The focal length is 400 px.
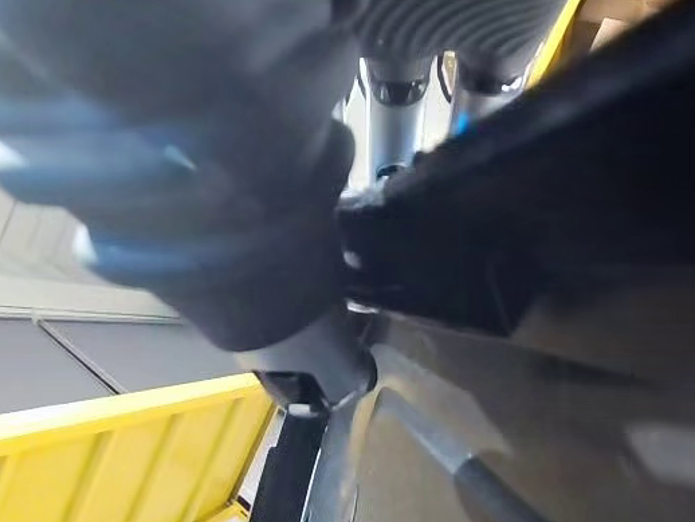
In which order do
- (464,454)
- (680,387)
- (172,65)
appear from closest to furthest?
1. (172,65)
2. (680,387)
3. (464,454)

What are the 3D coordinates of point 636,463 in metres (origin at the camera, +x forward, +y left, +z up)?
(0.070, -0.051, -0.036)

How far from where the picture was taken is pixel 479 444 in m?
0.089

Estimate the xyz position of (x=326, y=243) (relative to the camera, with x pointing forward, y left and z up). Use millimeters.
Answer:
(70, 4, 3)

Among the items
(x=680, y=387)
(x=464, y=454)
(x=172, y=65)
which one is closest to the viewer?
(x=172, y=65)

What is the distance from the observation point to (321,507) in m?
0.114

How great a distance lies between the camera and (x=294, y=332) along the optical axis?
0.247 feet

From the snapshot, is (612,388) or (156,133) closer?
(156,133)

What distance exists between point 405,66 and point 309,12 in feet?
0.218

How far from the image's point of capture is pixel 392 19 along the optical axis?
0.074m

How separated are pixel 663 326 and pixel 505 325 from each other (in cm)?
2.7

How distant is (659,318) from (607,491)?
34mm

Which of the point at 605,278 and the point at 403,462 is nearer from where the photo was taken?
the point at 605,278

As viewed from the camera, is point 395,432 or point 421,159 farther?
point 395,432

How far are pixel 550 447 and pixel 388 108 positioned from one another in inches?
3.97

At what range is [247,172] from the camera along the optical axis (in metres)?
0.056

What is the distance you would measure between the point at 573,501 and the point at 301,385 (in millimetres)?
56

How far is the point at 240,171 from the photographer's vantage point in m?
0.055

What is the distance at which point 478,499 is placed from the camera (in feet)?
0.282

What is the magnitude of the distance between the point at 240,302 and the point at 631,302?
0.220ft

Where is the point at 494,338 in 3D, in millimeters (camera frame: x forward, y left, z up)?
(88, -32, -17)

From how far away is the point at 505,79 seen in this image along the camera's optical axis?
0.102 m

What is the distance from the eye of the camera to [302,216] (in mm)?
64
